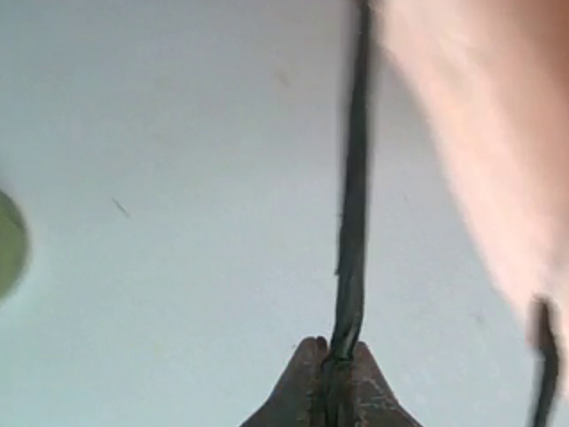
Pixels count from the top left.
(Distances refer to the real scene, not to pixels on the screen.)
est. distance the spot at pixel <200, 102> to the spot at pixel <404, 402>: 0.190 metres
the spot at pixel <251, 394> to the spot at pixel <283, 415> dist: 0.306 metres
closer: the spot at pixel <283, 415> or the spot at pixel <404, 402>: the spot at pixel <283, 415>
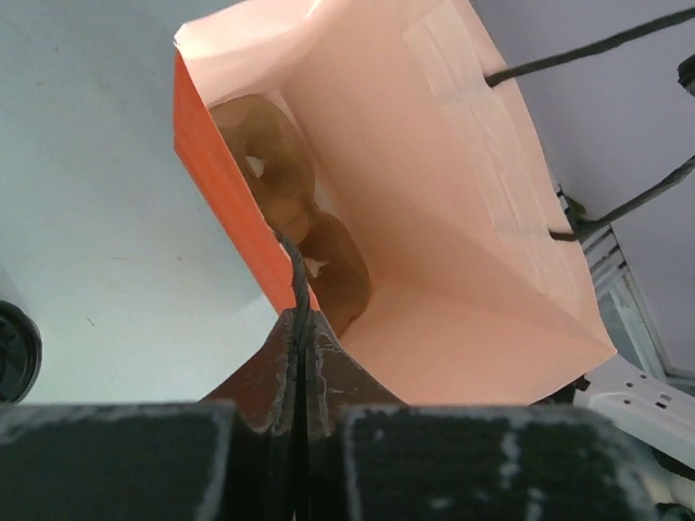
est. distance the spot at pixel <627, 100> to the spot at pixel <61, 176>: 0.703 metres
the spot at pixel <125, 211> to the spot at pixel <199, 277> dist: 0.100 metres
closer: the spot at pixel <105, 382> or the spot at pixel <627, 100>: the spot at pixel <105, 382>
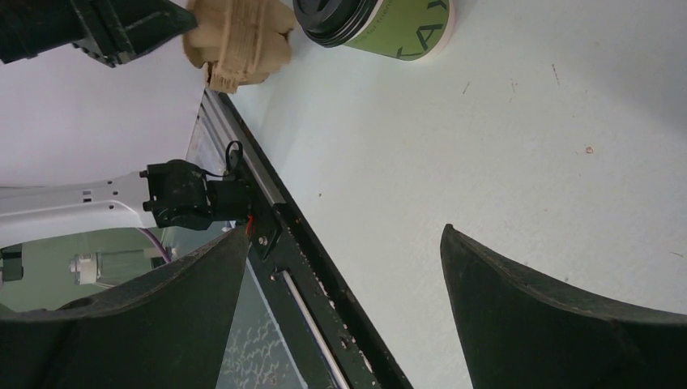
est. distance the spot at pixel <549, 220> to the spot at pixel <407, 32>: 0.171 metres
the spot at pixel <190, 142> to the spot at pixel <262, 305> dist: 0.448 metres
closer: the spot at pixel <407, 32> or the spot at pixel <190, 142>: the spot at pixel <407, 32>
